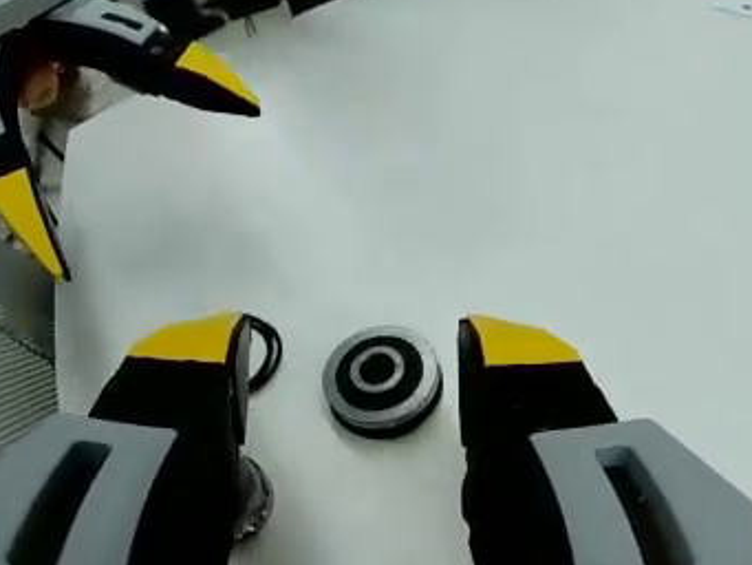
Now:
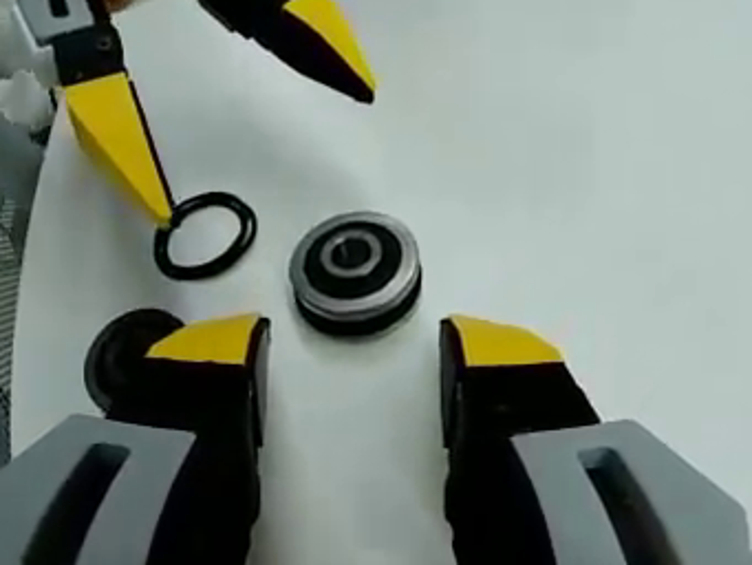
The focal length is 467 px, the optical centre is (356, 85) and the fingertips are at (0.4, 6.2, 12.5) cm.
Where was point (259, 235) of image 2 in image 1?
[284, 351]
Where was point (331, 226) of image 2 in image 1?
[356, 342]
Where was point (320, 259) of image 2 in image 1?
[350, 375]
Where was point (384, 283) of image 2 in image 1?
[410, 393]
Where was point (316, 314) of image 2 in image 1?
[351, 424]
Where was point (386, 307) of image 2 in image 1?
[413, 413]
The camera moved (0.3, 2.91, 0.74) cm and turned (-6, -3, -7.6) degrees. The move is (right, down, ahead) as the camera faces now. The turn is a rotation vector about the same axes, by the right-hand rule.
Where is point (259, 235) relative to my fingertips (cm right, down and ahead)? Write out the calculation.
In image 1: (284, 351)
Lens distortion: too large to triangulate
Depth ≈ 18.0 cm
Right of the camera ≈ -3.9 cm
Down from the camera ≈ 6.1 cm
Offset = (right, down, depth) − fingertips = (-3.9, 6.1, 18.0) − (0.4, 6.2, 12.5) = (-4.3, -0.1, 5.5) cm
Between the fingers? no
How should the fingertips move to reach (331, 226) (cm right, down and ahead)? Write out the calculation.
In image 1: (356, 342)
Lens distortion: too large to triangulate
Depth ≈ 15.5 cm
Right of the camera = (x − centre x) × depth ÷ focal length = (331 − 356) × 15.5 ÷ 467 = -0.8 cm
Down from the camera = (y − centre y) × depth ÷ focal length = (226 − 85) × 15.5 ÷ 467 = 4.7 cm
Offset = (right, down, depth) − fingertips = (-0.8, 4.7, 15.5) − (0.4, 6.2, 12.5) = (-1.2, -1.5, 3.0) cm
Between the fingers? no
